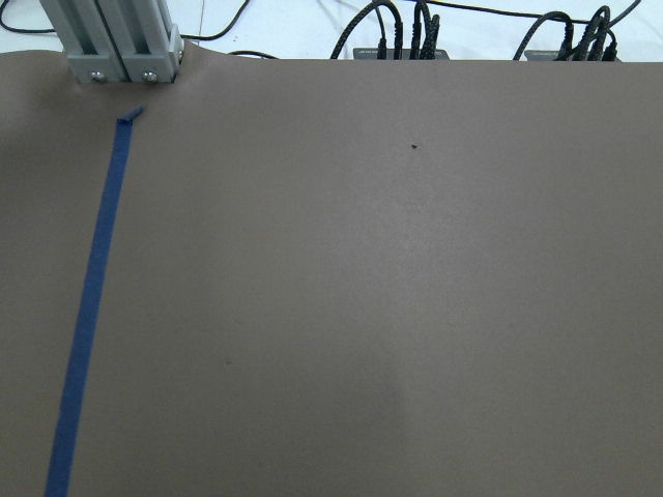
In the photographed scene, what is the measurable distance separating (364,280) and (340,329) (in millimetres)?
32

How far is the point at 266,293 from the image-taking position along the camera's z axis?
26.2 cm

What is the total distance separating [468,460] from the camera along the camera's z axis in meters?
0.229

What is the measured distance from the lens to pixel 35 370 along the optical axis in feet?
0.776

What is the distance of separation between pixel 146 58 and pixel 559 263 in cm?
28.1

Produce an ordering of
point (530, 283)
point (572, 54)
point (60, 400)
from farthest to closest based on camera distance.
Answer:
point (572, 54), point (530, 283), point (60, 400)

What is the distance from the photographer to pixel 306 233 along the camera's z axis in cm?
28.0

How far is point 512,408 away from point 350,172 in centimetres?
16.2

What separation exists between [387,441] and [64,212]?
0.219 m

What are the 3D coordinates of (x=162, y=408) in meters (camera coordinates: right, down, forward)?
(-0.083, 0.078, 0.232)

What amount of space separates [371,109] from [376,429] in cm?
20.5

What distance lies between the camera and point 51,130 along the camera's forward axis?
0.994 ft

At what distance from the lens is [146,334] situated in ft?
0.812

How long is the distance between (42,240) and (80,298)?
4.4 centimetres

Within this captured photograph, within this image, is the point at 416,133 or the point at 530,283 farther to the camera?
the point at 416,133

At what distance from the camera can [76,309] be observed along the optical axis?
0.826 feet

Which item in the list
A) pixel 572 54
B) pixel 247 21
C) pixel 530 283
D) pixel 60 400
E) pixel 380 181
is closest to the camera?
pixel 60 400

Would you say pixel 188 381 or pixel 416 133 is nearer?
pixel 188 381

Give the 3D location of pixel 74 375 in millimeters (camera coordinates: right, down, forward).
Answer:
(-128, 64, 237)

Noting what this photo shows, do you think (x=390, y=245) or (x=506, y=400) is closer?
(x=506, y=400)

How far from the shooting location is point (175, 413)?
0.758 feet

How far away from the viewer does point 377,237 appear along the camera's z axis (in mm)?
281

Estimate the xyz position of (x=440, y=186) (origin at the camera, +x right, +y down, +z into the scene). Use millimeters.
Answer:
(68, -38, 300)
